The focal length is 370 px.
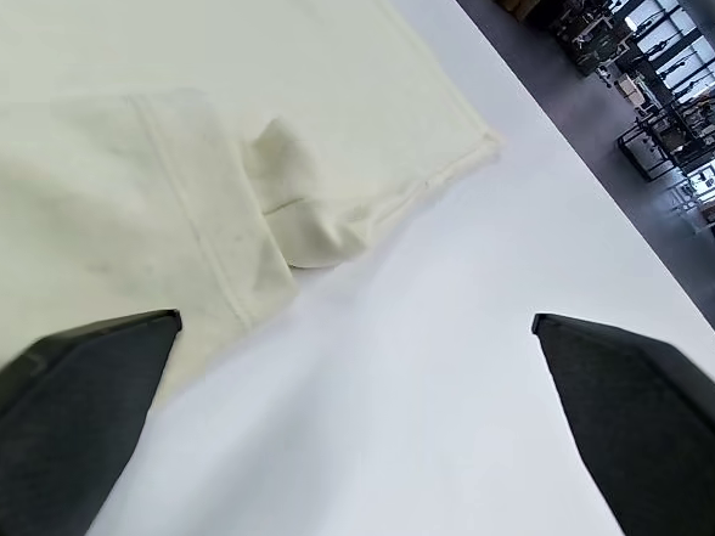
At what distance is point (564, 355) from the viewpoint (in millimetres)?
85

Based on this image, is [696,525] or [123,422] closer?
[696,525]

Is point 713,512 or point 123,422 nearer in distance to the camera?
point 713,512

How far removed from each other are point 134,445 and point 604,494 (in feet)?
0.333

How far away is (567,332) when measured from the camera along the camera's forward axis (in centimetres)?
8.4

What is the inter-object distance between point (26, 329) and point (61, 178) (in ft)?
0.128

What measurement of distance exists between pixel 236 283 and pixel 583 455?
103 mm

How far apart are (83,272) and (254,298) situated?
45mm

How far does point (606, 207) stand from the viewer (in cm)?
43.2

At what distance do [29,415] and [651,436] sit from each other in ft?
0.309

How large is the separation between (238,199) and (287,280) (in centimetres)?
3.2

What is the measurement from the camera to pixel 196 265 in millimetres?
113

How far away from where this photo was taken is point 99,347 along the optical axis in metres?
0.066

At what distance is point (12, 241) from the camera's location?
0.086 meters

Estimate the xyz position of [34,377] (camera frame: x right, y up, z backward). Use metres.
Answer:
(-0.046, -0.016, -0.052)

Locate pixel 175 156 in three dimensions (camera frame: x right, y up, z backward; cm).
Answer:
(-5.8, 3.5, -12.1)

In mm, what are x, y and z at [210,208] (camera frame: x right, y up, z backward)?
(-47, 19, -122)

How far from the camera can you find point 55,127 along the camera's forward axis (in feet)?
0.334

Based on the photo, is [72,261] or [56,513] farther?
[72,261]

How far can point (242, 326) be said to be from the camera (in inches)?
4.48

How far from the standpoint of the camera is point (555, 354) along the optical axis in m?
0.089
